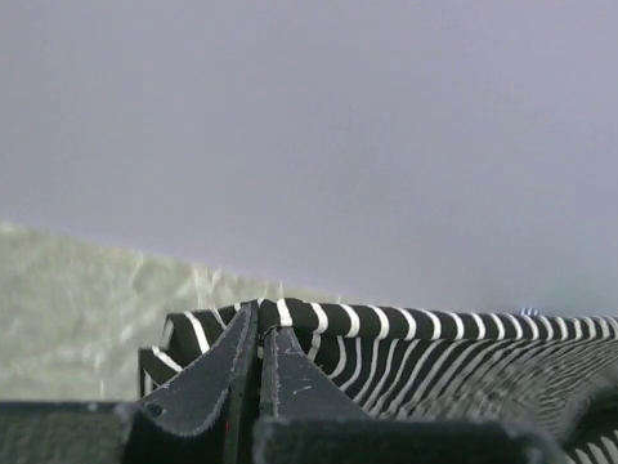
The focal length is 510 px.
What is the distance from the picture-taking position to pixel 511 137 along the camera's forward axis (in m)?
0.533

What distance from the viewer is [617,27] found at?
0.447 metres

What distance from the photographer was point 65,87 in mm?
476

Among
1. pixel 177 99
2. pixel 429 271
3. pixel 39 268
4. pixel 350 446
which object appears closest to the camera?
pixel 350 446

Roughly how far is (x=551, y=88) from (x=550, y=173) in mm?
114

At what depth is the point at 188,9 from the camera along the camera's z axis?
425 millimetres

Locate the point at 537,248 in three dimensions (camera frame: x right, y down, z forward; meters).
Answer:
(0.299, 0.022, 0.672)

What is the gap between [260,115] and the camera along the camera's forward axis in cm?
50.6

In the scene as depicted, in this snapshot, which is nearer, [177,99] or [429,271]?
[177,99]

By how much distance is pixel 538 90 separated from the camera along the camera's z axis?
0.491 meters

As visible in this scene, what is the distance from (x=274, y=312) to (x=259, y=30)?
0.363 m

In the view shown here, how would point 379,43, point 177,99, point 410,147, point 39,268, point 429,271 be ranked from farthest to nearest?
point 429,271 → point 39,268 → point 410,147 → point 177,99 → point 379,43

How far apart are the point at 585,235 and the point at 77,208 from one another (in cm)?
63.3

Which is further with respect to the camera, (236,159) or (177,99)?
(236,159)

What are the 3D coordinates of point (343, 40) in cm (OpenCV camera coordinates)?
(2.9, -16.6, 44.9)

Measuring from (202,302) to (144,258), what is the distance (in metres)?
0.095

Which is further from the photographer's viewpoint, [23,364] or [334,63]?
[23,364]

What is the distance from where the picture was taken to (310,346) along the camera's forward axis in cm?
13.8

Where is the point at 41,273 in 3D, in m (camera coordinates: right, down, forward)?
(-0.315, 0.049, 0.576)

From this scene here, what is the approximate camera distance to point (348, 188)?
58.4 cm

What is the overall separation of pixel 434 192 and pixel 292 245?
18.9 cm

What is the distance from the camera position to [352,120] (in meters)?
0.513

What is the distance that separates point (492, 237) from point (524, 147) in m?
0.147
